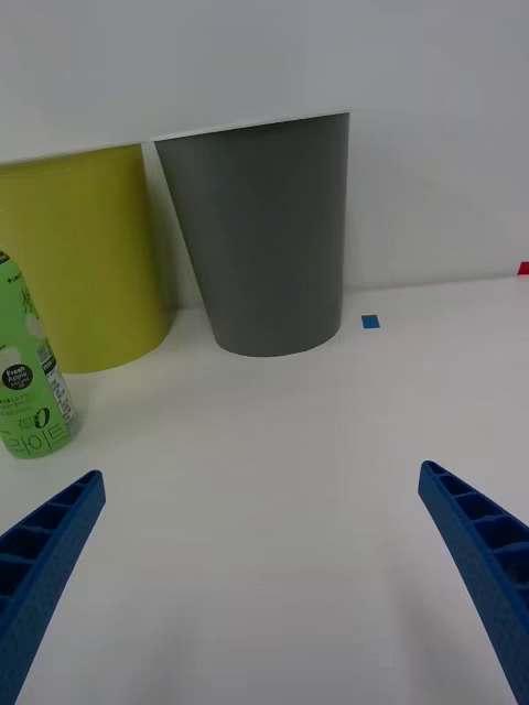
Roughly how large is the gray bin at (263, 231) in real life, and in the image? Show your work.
Actual span ~ 22.3 cm
Edges: (251, 126), (284, 353)
Apparent span = sqrt((284 - 251)**2 + (353 - 126)**2) = 229 px
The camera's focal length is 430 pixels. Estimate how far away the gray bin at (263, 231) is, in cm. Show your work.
Distance from the camera = focal length * actual span / apparent span = 430 * 22.3 / 229 = 41.9 cm
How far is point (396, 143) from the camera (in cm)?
51.8
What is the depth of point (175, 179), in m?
0.405
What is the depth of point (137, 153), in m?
0.450
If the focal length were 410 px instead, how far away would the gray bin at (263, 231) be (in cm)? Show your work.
Distance from the camera = focal length * actual span / apparent span = 410 * 22.3 / 229 = 39.9 cm
